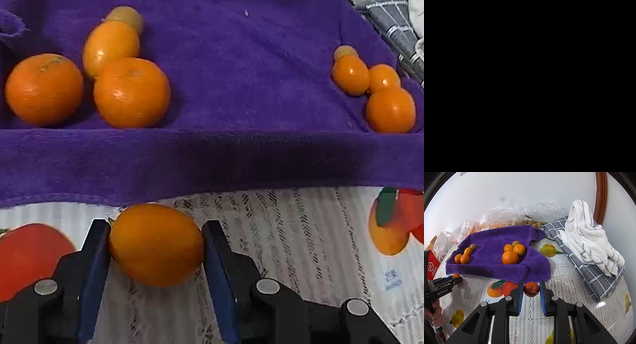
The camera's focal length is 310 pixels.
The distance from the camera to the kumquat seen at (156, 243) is 10.6 centimeters.
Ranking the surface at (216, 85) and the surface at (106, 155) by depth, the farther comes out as the surface at (216, 85).
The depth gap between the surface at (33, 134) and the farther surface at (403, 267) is 6.0 centimeters.
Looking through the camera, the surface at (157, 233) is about 10.7 centimeters away.
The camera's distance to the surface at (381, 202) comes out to 18.6 centimeters.
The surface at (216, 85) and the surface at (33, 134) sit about 12.1 centimeters from each other.
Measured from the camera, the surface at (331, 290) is 14.5 centimeters away.
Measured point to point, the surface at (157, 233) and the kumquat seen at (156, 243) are 0.4 centimeters apart.
